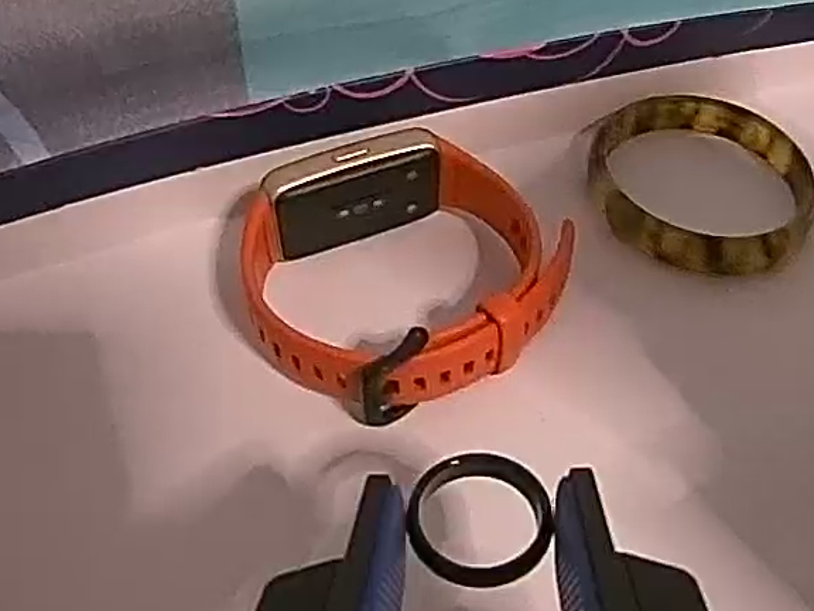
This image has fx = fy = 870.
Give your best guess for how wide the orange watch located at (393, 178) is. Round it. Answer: Approximately 7cm.
